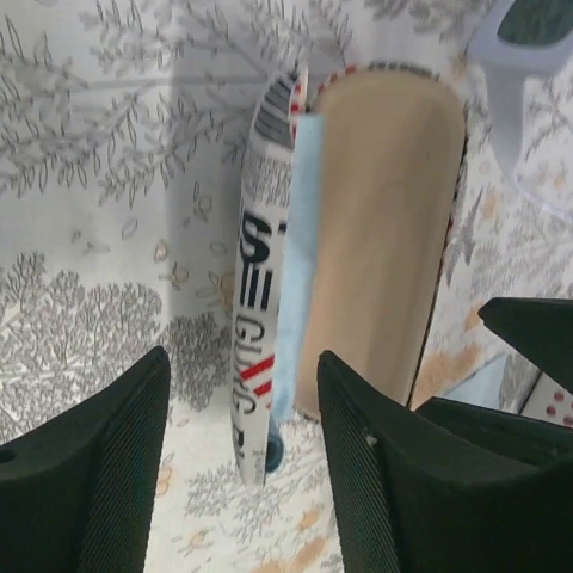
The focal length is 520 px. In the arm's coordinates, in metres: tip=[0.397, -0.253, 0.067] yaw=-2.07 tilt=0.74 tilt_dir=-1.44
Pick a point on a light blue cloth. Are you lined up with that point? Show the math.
Light blue cloth: at (303, 202)
Where the gripper would land if lowered vertically: (153, 285)
Offset right in the picture ≈ 0.047 m
Offset up in the picture ≈ 0.030 m
Picture right, in the arm's axes = (cos(yaw), sin(yaw)) = (cos(-2.07), sin(-2.07)) = (-0.479, -0.878)
Picture up, in the arm's axes = (-sin(yaw), cos(yaw)) = (0.878, -0.479)
Move = offset right * picture right + offset up * picture up = 0.047 * (-0.479, -0.878) + 0.030 * (0.878, -0.479) = (0.004, -0.056) m
New position = tip + move = (0.397, -0.253) + (0.004, -0.056) = (0.401, -0.309) m
Distance to move = sqrt(0.004^2 + (-0.056)^2) = 0.056 m
Lined up (within 0.02 m)? 0.056 >= 0.02, so no
